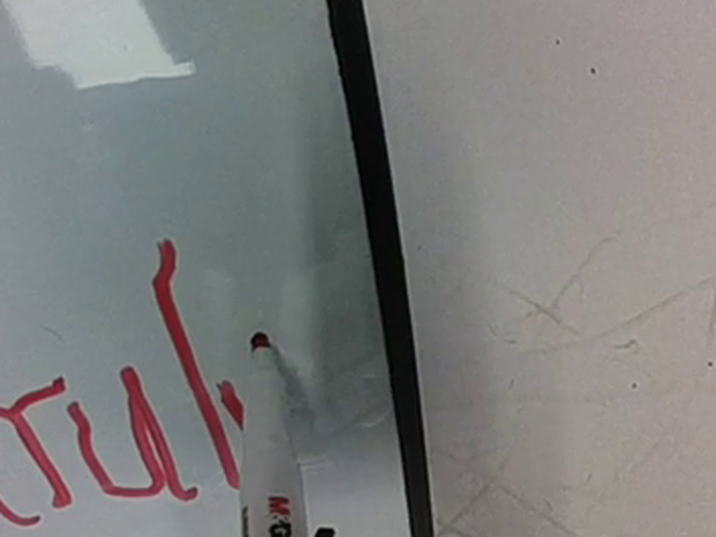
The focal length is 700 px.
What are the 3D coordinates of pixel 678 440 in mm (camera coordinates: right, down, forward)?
(117, 63, 233)

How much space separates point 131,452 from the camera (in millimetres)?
149

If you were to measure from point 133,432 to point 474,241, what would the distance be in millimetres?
169

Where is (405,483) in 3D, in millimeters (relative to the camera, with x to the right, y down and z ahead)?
(12, 51, 161)

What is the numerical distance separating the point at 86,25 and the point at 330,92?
4.3 centimetres

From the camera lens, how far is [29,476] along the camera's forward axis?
150mm

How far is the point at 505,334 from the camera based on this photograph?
0.257 meters

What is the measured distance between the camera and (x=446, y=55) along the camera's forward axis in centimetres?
32.8

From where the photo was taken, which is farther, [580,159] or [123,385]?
[580,159]

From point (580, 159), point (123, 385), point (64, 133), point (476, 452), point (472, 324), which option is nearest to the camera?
point (64, 133)

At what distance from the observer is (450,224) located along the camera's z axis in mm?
281

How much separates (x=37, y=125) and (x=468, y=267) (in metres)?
0.189

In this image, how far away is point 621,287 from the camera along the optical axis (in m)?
0.264

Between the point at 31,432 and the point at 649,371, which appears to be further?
the point at 649,371

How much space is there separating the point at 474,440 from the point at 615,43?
215 mm

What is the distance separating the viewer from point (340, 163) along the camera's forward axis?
123mm

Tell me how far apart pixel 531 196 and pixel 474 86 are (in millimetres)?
66

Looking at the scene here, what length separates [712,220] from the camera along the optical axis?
27.7cm

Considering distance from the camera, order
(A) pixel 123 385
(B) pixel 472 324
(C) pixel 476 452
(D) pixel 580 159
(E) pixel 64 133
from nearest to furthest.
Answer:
(E) pixel 64 133, (A) pixel 123 385, (C) pixel 476 452, (B) pixel 472 324, (D) pixel 580 159

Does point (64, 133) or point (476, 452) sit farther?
point (476, 452)

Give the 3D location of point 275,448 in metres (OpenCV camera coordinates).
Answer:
(-0.013, 0.030, 0.112)

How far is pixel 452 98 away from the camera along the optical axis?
31.5 cm

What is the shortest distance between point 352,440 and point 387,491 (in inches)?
0.75
